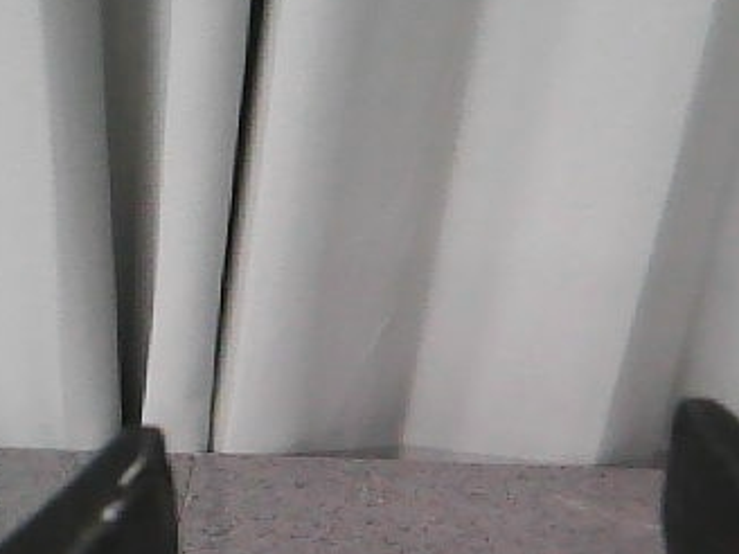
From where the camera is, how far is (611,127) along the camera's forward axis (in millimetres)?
582

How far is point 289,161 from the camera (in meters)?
0.57

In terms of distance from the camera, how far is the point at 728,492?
93 mm

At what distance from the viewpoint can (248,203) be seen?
1.939 feet

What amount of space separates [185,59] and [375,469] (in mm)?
273

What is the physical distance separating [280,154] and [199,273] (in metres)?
0.09

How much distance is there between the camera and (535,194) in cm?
61.8

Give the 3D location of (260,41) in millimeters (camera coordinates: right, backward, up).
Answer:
(-55, -553, 118)

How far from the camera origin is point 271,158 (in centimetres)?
57.2

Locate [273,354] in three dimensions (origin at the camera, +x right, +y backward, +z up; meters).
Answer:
(-0.054, -0.639, -0.044)

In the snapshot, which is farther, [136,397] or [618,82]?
[136,397]

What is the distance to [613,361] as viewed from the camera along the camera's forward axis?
648 millimetres

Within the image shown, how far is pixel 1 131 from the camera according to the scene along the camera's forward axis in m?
0.56

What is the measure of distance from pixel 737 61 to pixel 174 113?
0.29m

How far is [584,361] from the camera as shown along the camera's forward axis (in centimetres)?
65.6

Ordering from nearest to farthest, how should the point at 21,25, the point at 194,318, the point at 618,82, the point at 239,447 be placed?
the point at 21,25 → the point at 618,82 → the point at 194,318 → the point at 239,447

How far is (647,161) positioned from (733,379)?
0.616 ft

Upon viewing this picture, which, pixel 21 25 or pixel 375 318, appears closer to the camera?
pixel 21 25

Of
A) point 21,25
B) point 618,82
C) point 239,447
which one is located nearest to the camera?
point 21,25

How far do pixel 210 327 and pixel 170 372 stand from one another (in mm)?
37

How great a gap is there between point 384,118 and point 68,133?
0.16 metres

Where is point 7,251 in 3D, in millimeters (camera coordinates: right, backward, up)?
(-193, -602, 14)

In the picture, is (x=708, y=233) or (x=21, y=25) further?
(x=708, y=233)
